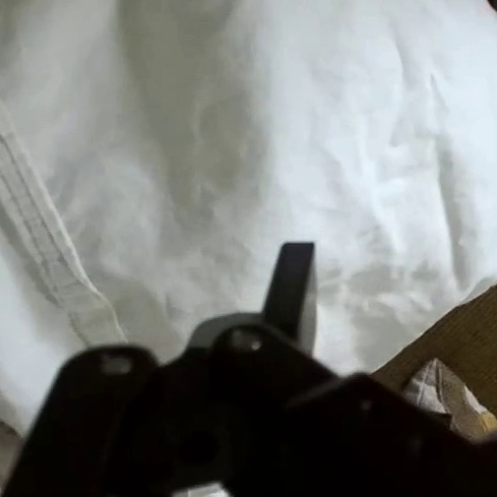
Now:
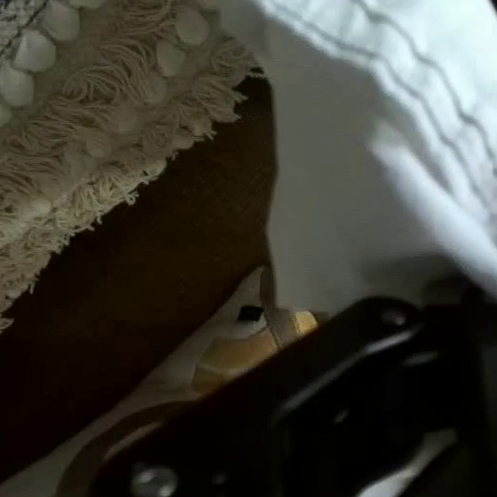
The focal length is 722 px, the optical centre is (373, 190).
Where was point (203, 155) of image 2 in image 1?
hidden
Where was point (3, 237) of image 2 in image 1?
hidden
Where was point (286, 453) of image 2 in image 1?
on the gripper
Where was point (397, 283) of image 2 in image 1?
moved
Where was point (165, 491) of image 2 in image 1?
on the gripper
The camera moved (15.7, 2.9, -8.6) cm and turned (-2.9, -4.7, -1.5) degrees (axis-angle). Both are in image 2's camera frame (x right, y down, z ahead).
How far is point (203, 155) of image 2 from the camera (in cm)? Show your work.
In image 1: hidden, so can't triangulate
Depth by eye ~ 49.8 cm
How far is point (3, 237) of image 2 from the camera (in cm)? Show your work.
In image 1: hidden, so can't triangulate
Depth by eye ~ 39.8 cm
